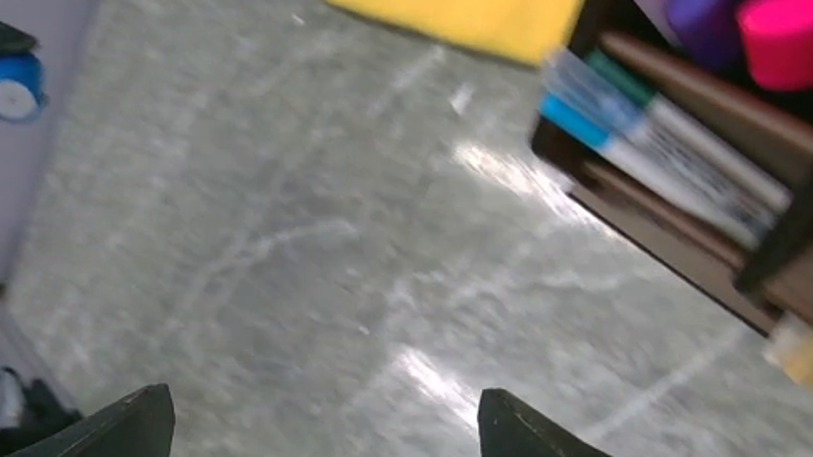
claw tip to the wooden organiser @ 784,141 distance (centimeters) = 18
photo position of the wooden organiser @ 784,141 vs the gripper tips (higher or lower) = higher
